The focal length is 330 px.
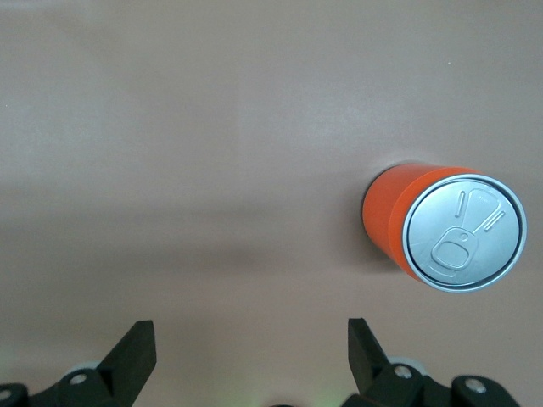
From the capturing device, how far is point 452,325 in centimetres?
67.3

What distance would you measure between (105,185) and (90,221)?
8.6 cm

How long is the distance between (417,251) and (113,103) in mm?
604

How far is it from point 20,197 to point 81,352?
0.363 meters

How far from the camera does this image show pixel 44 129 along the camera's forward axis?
2.138 ft

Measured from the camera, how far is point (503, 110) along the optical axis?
0.605 m

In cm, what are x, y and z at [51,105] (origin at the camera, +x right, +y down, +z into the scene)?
(-44.0, -19.7, 64.4)

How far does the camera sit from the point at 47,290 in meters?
0.706

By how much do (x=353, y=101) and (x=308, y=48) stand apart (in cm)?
12.8

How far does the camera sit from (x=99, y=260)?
69.0cm

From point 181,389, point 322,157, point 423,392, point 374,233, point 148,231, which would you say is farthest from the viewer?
point 181,389

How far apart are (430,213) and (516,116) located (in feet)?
1.127

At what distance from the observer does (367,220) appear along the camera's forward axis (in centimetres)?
60.3

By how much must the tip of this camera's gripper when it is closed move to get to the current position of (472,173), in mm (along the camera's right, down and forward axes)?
(273, -101, 267)

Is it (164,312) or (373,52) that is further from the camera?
(164,312)

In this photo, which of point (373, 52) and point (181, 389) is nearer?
point (373, 52)

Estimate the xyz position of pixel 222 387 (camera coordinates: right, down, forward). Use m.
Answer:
(-0.113, 0.404, 0.722)

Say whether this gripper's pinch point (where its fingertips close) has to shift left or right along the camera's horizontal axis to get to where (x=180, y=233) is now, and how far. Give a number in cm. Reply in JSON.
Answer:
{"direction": "left", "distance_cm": 18.0}

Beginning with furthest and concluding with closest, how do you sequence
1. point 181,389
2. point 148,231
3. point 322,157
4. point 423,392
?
1. point 181,389
2. point 148,231
3. point 322,157
4. point 423,392

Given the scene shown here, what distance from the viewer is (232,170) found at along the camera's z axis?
0.648 m

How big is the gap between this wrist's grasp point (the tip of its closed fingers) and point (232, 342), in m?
0.595

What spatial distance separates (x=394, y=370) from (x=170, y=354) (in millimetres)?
713

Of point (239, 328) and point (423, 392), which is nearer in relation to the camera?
point (423, 392)

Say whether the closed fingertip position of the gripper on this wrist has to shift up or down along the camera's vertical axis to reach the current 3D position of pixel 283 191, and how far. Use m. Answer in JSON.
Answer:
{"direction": "up", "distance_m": 0.087}

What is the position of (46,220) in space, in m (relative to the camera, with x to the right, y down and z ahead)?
(-0.476, 0.034, 0.681)

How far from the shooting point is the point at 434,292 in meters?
0.664

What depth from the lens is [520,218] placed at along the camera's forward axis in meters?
0.433
